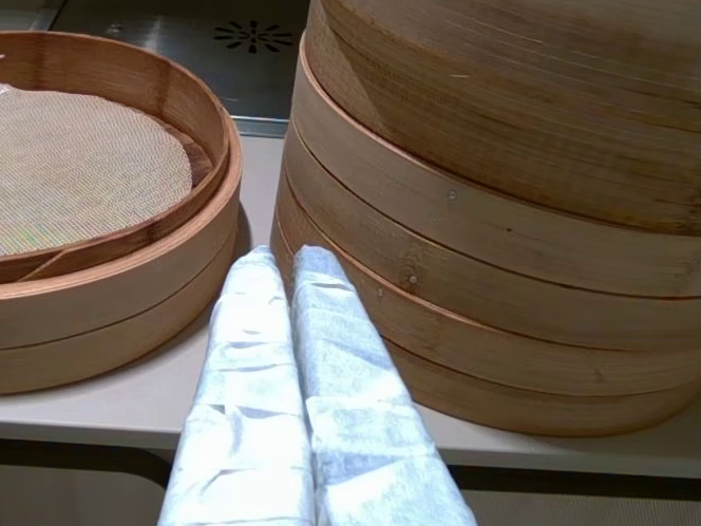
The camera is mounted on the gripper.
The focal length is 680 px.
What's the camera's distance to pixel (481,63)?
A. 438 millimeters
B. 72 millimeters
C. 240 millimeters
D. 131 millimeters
C. 240 millimeters
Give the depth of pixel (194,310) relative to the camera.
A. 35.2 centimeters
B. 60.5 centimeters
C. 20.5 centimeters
A. 35.2 centimeters
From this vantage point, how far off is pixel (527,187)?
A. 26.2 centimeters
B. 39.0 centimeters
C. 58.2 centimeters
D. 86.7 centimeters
A. 26.2 centimeters
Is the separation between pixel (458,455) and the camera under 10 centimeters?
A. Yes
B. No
B. No
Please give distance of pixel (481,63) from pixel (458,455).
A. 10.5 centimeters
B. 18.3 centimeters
B. 18.3 centimeters
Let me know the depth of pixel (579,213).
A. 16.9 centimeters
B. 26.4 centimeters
B. 26.4 centimeters
